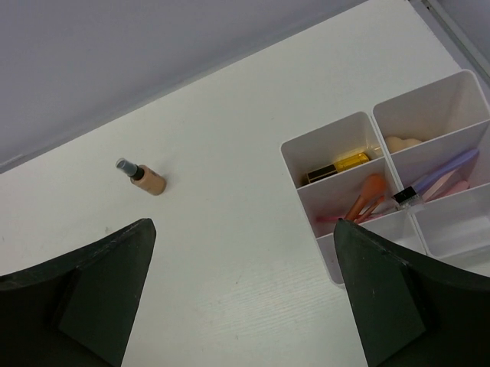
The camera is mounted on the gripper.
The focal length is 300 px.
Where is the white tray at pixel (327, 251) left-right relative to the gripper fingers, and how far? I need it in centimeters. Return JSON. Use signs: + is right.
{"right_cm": 9.0}
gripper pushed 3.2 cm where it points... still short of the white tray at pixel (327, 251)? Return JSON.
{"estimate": true}
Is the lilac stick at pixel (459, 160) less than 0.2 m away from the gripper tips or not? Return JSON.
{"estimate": false}
